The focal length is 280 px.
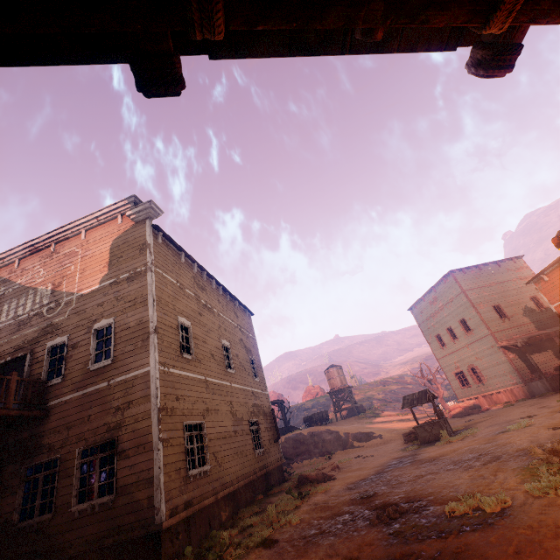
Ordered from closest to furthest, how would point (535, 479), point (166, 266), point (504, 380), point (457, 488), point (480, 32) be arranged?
point (480, 32), point (535, 479), point (457, 488), point (166, 266), point (504, 380)

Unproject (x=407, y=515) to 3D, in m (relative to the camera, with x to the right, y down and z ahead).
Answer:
(2.67, 4.95, 5.88)

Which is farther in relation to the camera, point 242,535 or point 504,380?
point 504,380

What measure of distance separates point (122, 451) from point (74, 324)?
209 inches

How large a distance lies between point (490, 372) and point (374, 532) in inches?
949

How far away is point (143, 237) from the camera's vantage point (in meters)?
11.7

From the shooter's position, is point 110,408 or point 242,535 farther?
point 110,408

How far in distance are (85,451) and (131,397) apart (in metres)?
2.08

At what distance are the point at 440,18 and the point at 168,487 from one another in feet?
33.3

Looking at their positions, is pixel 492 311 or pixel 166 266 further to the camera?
pixel 492 311

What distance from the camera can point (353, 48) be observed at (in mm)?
1567

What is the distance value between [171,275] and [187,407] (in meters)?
5.43

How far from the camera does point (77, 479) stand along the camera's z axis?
809cm

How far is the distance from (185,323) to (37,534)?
7127 millimetres

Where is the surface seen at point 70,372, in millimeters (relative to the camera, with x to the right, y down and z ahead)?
(-7297, 3214, 9750)

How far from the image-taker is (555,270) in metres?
18.5

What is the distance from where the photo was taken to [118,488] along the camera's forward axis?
7680mm

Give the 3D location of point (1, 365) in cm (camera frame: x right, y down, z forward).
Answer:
(-1075, 329, 1080)

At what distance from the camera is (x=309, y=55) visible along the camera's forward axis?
60.5 inches

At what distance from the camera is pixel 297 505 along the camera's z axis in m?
9.51

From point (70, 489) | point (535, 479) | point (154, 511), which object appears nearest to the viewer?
point (535, 479)

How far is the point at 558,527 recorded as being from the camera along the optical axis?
12.8 feet

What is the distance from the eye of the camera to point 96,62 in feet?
4.34
